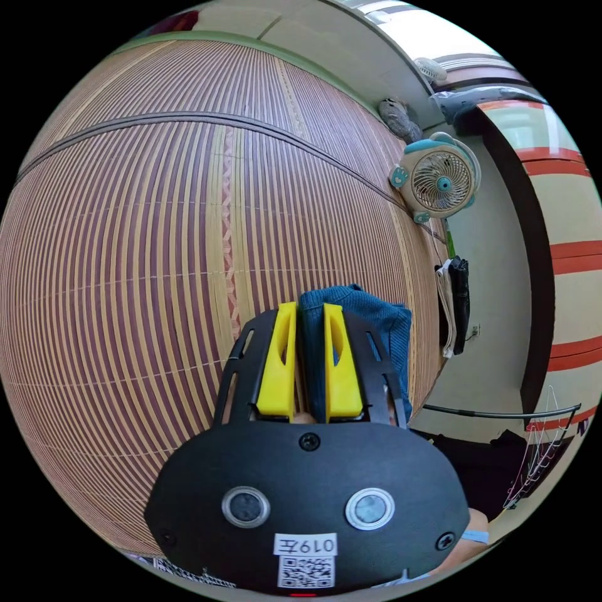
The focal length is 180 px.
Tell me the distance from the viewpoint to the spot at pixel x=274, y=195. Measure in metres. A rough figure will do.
About 0.24 m.
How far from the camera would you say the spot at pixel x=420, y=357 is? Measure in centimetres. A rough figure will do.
About 59 cm.
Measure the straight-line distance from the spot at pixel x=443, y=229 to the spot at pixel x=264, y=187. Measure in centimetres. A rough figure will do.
About 166 cm.
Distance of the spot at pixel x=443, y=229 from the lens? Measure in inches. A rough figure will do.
About 46 in.
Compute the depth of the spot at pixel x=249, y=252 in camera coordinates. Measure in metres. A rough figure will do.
0.21 m from the camera.
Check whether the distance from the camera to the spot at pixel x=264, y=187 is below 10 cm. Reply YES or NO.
NO
